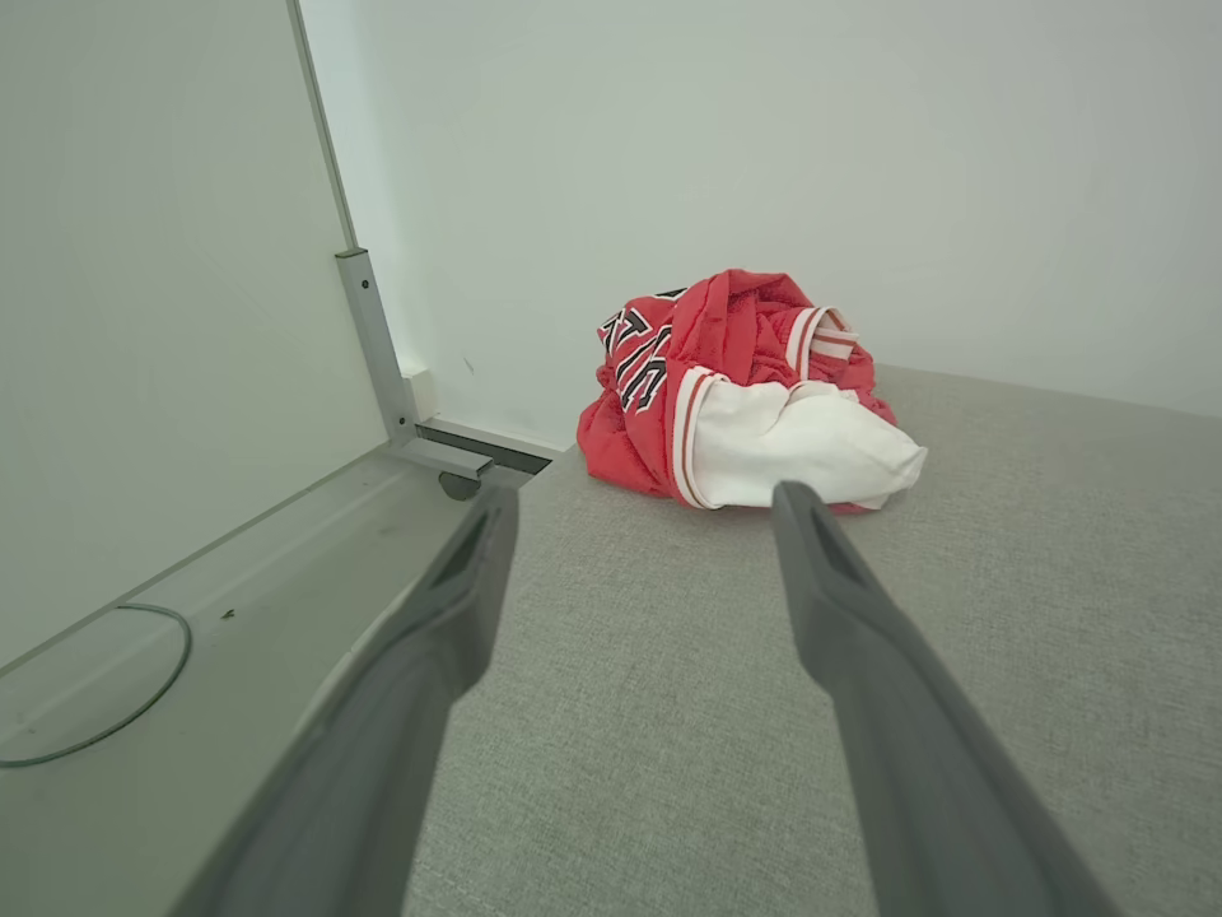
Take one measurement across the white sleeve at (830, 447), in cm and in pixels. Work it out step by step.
True span: about 11.8 cm
Endpoints: (692, 440), (925, 453)
Apparent span = sqrt((925 - 692)^2 + (453 - 440)^2) = 233 px
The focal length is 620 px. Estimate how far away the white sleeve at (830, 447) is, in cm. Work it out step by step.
Depth = focal length * true span / apparent span = 620 * 11.8 / 233 = 31.4 cm
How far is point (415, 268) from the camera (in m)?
0.93
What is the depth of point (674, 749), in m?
0.24
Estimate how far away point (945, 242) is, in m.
0.60
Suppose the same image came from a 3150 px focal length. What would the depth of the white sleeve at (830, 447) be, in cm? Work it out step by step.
Depth = focal length * true span / apparent span = 3150 * 11.8 / 233 = 159.5 cm
